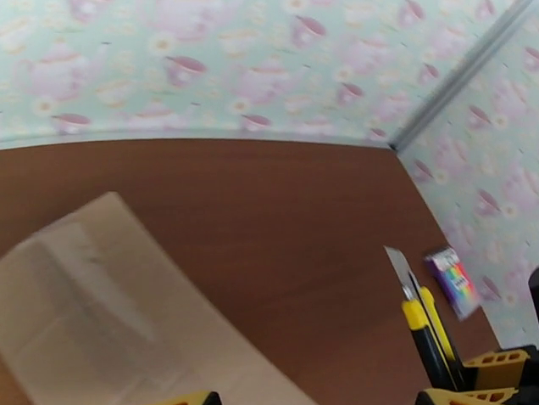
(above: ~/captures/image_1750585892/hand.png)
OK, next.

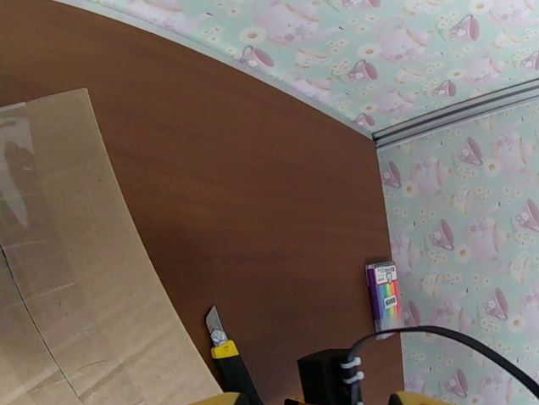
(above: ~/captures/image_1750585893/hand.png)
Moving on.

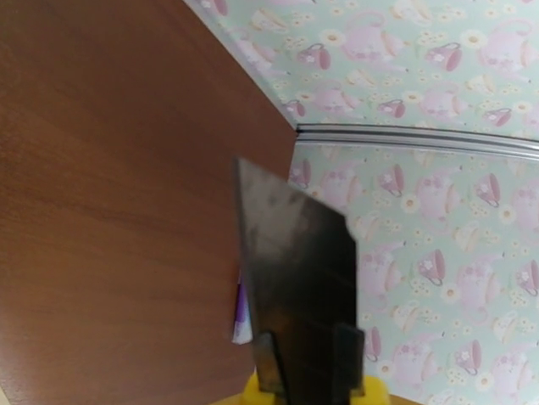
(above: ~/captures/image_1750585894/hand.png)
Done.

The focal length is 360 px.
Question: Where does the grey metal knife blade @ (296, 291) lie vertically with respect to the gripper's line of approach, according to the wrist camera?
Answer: up: 44 mm

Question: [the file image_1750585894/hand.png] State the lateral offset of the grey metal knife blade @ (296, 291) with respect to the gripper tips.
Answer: left: 7 mm

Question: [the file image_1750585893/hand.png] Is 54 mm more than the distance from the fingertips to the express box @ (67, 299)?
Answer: no

